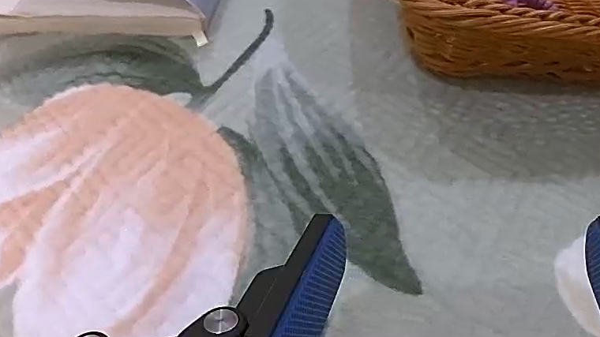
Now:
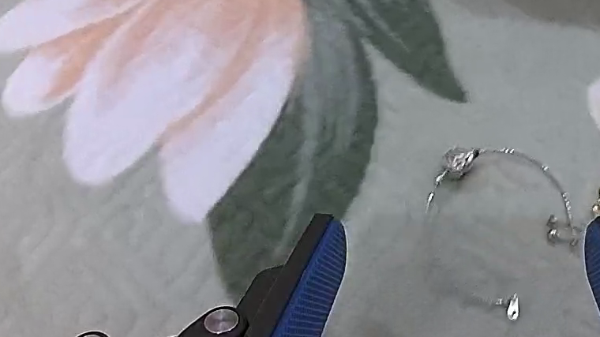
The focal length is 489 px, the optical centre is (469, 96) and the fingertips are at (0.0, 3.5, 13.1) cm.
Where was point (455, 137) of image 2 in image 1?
out of view
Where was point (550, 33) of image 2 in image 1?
[513, 195]
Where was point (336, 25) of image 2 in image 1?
[279, 208]
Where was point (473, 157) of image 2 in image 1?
out of view
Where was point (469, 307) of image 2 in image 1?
out of view
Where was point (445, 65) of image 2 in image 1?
[399, 251]
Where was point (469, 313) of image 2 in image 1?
out of view
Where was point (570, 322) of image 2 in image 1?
out of view
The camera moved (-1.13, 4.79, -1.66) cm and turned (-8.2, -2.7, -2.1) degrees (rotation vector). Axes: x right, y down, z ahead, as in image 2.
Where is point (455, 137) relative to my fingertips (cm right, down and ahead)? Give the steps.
In image 1: out of view, so can't triangulate
Depth by eye ≈ 19.2 cm
Right of the camera = (x - centre x) × depth / focal length = (455 - 469) × 19.2 / 489 = -0.5 cm
Down from the camera = (y - centre y) × depth / focal length = (137 - 96) × 19.2 / 489 = 1.6 cm
From the fingertips = (right, down, depth) - fingertips = (-0.5, 1.6, 19.2) - (0.0, 3.5, 13.1) = (-0.5, -1.9, 6.1) cm
Between the fingers? no
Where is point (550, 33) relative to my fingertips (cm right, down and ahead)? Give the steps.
In image 1: (513, 195)
Lens distortion: small
With the camera's turn undone = (513, 195) rotated by (8.2, 2.7, 2.1) degrees = (533, 126)
Parallax in y = 126 - 33 = 93 px
Pixels from centre = 126 - 96 = 30 px
Depth = (focal length × move down - pixels from centre × move ahead) / parallax = (489 × 4.79 - 30 × (-1.66)) / 93 = (2342.31 - (-49.8)) / 93 = 2392.11 / 93 = 25.7 cm
Right of the camera = (x - centre x) × depth / focal length = (550 - 469) × 25.7 / 489 = 4.3 cm
Down from the camera = (y - centre y) × depth / focal length = (33 - 96) × 25.7 / 489 = -3.3 cm
From the fingertips = (right, down, depth) - fingertips = (4.3, -3.3, 25.7) - (0.0, 3.5, 13.1) = (4.3, -6.8, 12.6) cm
Between the fingers? no
